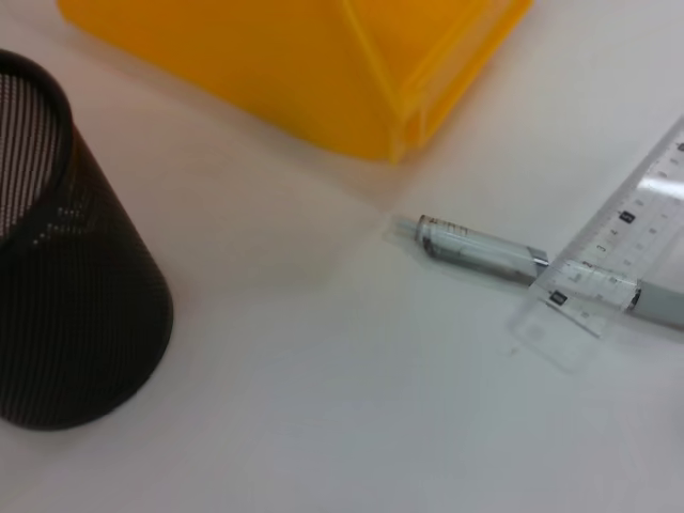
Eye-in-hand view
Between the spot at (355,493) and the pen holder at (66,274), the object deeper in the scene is the spot at (355,493).
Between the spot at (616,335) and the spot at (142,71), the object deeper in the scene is the spot at (142,71).
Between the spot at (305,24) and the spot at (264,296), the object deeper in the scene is the spot at (264,296).
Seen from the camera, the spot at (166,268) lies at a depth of 26.7cm.
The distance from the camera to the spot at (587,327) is 24.3cm.
